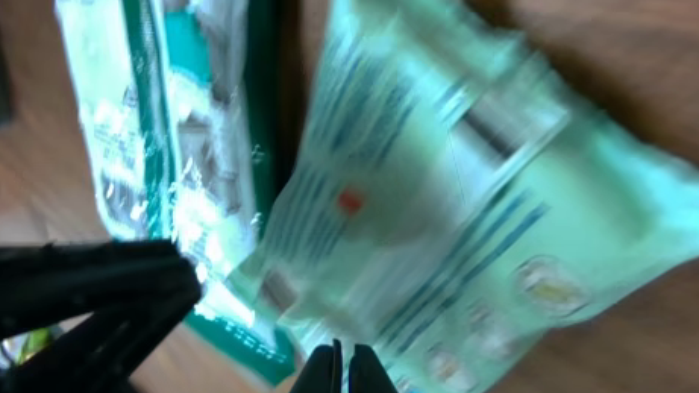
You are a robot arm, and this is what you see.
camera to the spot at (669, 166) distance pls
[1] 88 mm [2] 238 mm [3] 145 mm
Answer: 1
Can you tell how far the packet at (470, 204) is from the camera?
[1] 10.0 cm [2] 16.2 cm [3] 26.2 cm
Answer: 1
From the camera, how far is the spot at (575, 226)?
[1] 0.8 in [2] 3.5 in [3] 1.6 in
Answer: 2
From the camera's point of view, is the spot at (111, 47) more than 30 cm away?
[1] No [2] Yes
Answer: 1
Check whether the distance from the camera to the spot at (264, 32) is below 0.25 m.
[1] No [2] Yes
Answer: 2
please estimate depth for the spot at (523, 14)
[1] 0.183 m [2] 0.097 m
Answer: 2
